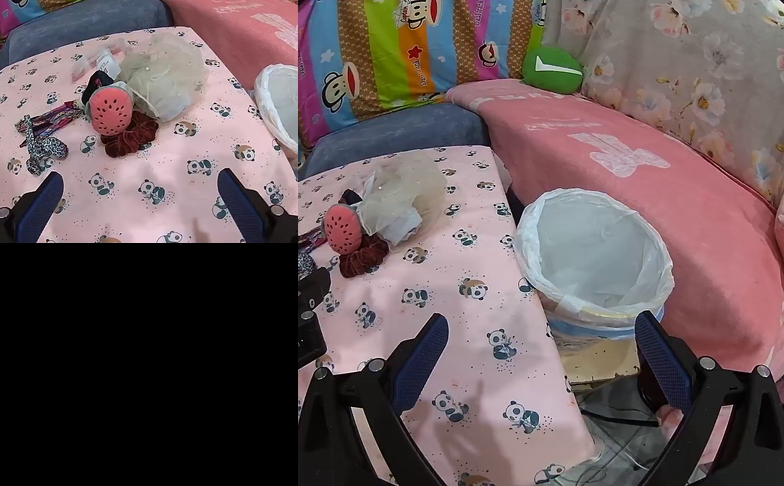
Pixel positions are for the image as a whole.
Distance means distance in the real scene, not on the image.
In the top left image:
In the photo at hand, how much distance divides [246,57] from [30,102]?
0.597 meters

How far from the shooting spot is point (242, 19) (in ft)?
1.566

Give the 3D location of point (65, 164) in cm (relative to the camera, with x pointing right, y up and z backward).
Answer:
(-12.9, -6.7, -27.3)

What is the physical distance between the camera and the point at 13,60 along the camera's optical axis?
1.796 ft

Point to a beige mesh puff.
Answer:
(167, 75)

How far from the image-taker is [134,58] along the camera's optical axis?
318 mm

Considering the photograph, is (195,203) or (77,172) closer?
(195,203)

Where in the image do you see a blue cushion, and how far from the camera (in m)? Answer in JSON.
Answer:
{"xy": [89, 19], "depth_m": 0.671}

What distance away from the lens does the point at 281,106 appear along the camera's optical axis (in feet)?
1.414

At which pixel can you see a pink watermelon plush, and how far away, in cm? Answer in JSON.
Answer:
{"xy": [110, 112], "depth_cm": 23.9}

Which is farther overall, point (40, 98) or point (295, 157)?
point (40, 98)

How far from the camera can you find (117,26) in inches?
27.37

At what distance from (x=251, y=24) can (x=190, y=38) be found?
20.2cm

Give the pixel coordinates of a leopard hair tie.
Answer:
[45, 149]

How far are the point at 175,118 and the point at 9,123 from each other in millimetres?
346

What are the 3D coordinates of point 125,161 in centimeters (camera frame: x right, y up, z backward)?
(-3.4, -5.7, -27.2)

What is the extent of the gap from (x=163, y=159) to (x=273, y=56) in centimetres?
41.9

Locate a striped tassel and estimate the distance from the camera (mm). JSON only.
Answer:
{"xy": [54, 118], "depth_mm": 306}

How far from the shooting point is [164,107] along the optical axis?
10.62 inches

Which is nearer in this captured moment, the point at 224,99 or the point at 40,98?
the point at 224,99

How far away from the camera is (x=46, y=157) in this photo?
0.917ft

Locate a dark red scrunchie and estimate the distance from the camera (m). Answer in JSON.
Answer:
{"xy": [129, 138], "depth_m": 0.263}

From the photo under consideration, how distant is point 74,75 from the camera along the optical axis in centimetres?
37.6
